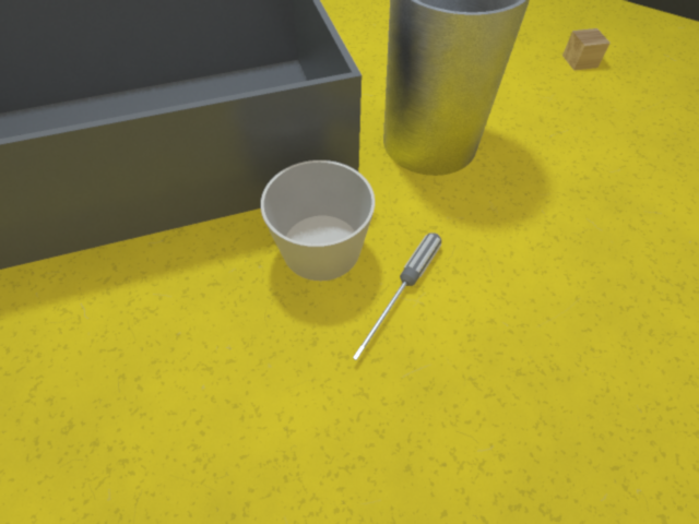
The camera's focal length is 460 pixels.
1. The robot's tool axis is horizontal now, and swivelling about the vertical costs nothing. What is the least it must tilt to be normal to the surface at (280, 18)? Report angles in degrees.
approximately 0 degrees
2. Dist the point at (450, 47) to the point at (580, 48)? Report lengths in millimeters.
approximately 253 mm
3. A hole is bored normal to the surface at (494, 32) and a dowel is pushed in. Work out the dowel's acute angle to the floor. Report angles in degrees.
approximately 2 degrees
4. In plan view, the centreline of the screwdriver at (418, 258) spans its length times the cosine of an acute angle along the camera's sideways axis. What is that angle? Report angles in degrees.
approximately 58 degrees
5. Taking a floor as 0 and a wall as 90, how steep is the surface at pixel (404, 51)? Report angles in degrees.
approximately 88 degrees
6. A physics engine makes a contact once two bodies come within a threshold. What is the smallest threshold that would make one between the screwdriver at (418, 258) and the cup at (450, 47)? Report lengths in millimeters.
approximately 69 mm
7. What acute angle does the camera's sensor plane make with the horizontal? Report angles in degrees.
approximately 34 degrees
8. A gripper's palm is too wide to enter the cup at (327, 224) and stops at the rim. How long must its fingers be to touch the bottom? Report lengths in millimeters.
approximately 50 mm
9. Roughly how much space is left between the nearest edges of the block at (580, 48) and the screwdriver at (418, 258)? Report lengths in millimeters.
approximately 281 mm
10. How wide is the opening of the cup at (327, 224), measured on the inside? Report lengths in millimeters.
approximately 72 mm
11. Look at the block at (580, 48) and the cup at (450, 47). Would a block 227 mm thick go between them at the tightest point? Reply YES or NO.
NO
